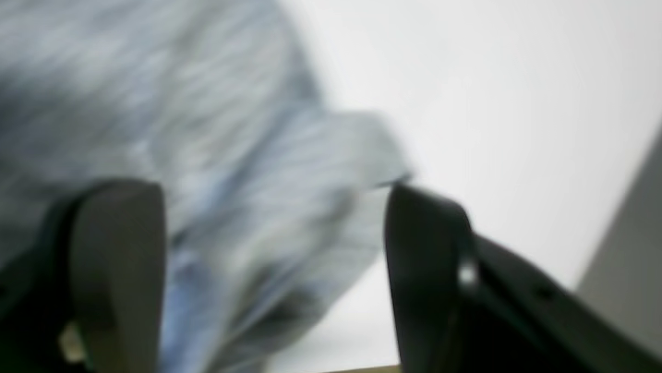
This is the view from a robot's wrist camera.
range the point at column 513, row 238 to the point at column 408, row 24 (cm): 12
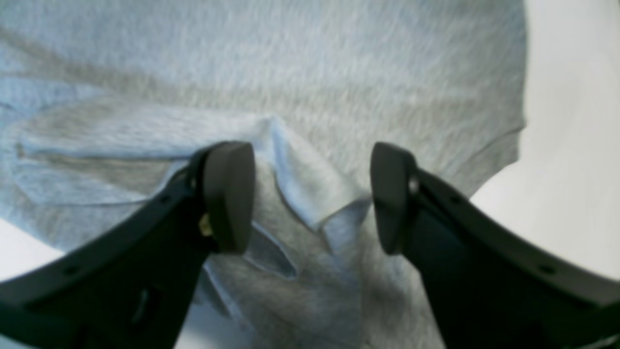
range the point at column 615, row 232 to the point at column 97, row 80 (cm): 42
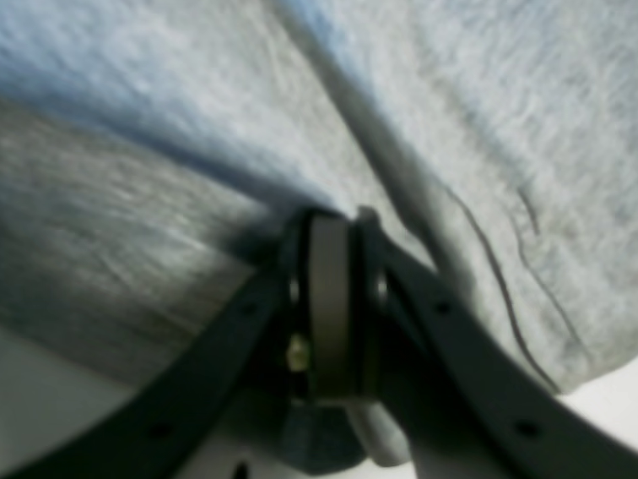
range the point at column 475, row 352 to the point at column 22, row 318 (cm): 11
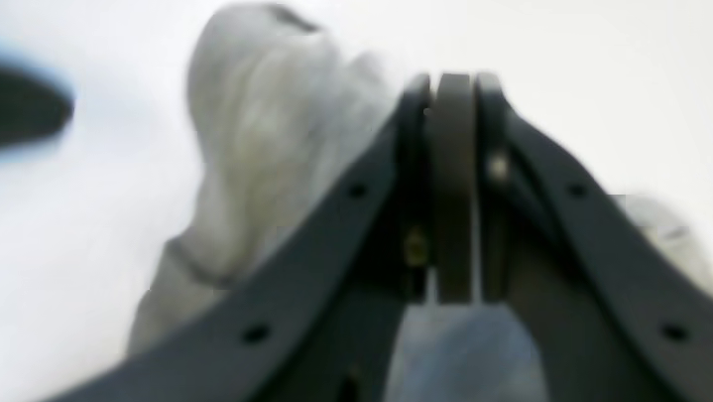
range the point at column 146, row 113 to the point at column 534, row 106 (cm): 20
